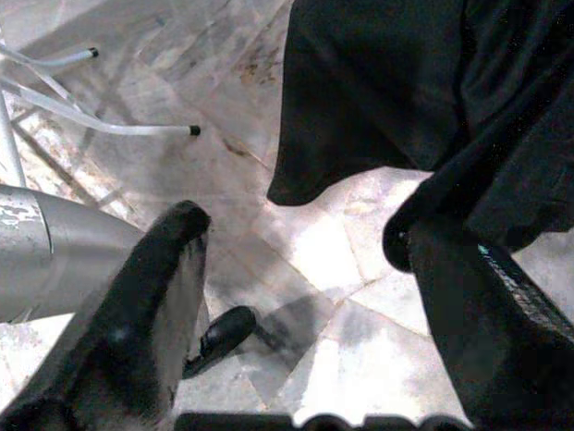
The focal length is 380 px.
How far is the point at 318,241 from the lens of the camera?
31.63 inches

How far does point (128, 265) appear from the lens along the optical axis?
68 millimetres

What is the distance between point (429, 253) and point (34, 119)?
1212 mm

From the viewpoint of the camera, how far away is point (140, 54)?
1113 mm

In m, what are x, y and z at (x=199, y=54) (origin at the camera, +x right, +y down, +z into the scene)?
(-0.258, -0.475, 1.094)

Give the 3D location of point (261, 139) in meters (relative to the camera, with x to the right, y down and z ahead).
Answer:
(-0.065, -0.190, 0.933)

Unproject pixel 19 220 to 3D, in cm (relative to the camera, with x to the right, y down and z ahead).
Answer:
(-17.7, 0.3, 24.7)

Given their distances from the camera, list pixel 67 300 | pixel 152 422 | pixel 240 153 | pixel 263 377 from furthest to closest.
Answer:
pixel 240 153 → pixel 263 377 → pixel 67 300 → pixel 152 422

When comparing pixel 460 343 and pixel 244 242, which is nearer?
pixel 460 343

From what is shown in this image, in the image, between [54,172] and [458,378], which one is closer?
[458,378]

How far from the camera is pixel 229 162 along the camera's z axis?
0.91m

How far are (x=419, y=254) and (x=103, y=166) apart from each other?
3.225 feet

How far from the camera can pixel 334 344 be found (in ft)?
2.34

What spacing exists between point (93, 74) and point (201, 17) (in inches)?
14.71

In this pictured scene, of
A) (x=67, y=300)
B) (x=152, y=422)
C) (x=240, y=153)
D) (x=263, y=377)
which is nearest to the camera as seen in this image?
(x=152, y=422)

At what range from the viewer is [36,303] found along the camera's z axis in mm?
265

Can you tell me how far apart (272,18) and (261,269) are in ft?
2.65

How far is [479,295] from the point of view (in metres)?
0.07

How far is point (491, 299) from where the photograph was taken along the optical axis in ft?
0.22

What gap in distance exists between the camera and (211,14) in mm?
1177

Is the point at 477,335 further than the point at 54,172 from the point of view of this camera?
No

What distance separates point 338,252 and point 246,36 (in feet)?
2.41

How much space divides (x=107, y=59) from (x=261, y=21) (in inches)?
18.77
